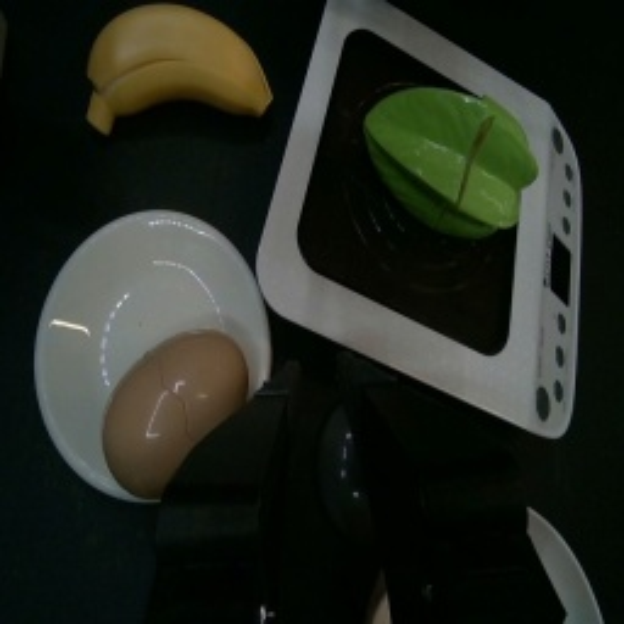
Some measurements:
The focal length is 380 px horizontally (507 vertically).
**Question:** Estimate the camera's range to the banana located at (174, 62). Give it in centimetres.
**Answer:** roughly 18.8 centimetres

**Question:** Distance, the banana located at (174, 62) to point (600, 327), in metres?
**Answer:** roughly 0.280 metres

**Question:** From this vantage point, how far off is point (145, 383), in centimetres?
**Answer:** roughly 14.5 centimetres

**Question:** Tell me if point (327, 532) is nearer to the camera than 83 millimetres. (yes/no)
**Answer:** no

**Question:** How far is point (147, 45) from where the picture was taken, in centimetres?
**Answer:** roughly 18.5 centimetres

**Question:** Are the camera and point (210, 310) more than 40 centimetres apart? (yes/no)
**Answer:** no

